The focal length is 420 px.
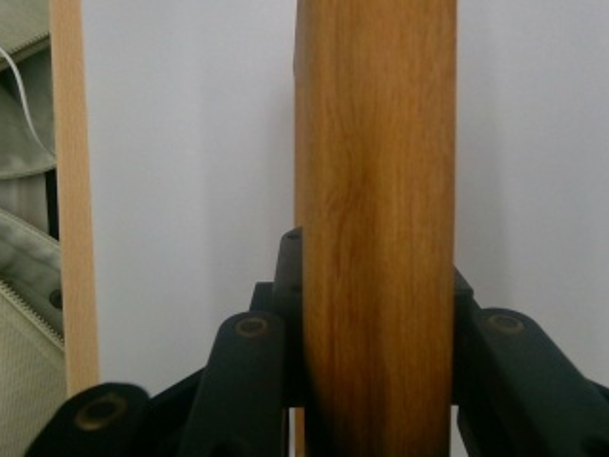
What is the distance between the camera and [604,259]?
17.5 centimetres

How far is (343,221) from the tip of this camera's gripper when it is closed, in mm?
46

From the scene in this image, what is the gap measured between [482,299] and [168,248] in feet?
0.480

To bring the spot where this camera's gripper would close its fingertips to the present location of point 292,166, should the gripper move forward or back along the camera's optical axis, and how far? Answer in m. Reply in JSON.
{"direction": "forward", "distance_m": 0.078}

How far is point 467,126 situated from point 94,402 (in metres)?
0.174

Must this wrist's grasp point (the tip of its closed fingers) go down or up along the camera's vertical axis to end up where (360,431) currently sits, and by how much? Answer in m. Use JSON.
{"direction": "down", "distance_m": 0.027}

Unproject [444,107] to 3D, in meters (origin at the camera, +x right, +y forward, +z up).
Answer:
(0.023, 0.066, 0.020)

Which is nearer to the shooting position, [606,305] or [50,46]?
[606,305]

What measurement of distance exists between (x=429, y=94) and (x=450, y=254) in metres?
0.026

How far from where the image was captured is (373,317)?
67 mm

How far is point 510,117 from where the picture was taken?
0.179 metres

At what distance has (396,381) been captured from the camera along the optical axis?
68mm

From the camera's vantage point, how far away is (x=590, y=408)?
53mm

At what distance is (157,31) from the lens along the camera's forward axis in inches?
7.76

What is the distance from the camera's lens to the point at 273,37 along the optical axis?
190 mm

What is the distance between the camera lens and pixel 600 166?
0.573ft

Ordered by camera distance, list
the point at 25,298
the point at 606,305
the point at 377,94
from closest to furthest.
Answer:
the point at 377,94
the point at 606,305
the point at 25,298

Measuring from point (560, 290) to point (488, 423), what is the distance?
0.460ft

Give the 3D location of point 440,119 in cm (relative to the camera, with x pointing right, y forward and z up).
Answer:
(2.2, 6.6, 1.8)

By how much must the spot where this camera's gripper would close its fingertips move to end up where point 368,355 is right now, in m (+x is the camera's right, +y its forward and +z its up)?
(-0.002, -0.044, -0.014)

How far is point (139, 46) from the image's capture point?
0.198 metres

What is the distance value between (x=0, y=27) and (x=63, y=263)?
0.458 ft

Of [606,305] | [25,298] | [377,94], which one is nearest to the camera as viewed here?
[377,94]

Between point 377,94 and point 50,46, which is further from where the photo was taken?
point 50,46

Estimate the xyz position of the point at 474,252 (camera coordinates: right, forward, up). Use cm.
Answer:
(7.6, 18.2, -1.1)

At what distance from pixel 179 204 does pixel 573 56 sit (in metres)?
0.189

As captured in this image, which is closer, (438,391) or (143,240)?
(438,391)
